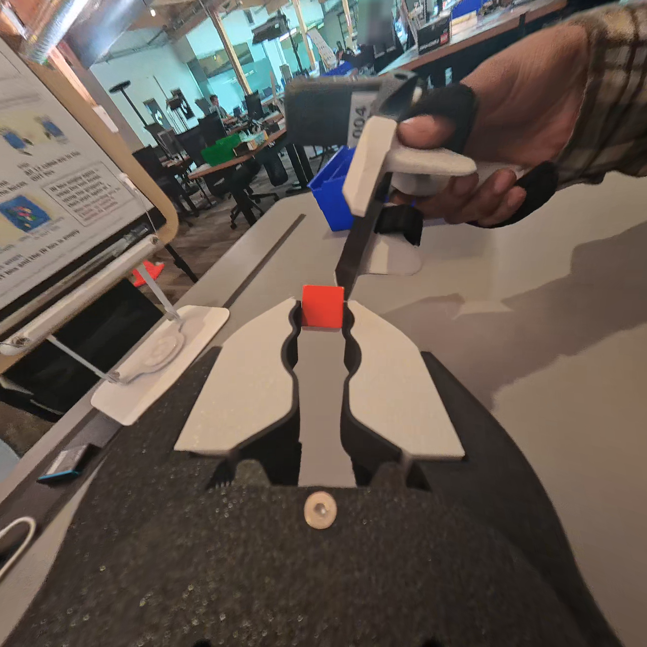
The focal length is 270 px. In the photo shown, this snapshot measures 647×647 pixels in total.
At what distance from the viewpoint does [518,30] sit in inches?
45.98

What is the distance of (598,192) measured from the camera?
1.194 feet

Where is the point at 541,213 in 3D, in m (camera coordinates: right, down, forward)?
(0.300, -0.151, 0.373)

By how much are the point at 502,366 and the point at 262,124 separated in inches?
129.28

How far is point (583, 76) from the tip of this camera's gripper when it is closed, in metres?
0.19

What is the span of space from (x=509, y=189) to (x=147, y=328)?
138.1 cm

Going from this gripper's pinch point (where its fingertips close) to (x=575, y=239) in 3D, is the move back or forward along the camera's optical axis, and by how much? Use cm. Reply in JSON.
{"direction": "forward", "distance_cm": 17.7}

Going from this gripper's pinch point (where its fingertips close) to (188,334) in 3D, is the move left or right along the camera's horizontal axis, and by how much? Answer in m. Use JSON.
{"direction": "left", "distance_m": 0.236}

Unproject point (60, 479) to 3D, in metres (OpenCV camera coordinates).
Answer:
(-0.331, 0.197, 0.342)

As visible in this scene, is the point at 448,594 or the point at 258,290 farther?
the point at 258,290

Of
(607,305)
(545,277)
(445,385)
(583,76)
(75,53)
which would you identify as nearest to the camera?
(445,385)

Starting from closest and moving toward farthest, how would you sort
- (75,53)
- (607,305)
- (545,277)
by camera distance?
(607,305), (545,277), (75,53)

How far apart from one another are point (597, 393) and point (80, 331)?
1358mm

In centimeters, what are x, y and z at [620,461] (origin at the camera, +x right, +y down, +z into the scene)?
(19.5, 9.0, 17.8)

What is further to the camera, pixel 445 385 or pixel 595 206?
pixel 595 206

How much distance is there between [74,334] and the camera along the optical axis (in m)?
0.98

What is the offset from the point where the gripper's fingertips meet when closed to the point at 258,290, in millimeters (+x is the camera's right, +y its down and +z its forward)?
(-120, -51, 361)

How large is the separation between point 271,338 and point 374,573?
70mm

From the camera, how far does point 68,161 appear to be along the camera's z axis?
329 mm

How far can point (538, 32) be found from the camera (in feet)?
0.48

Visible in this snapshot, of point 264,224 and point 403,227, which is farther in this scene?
point 264,224

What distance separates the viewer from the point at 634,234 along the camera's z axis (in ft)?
0.98

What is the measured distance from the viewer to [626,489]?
16.9 centimetres

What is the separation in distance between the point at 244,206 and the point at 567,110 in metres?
2.70

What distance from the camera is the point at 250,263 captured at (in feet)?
1.97

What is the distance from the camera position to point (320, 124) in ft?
0.73

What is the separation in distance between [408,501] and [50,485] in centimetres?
49.9
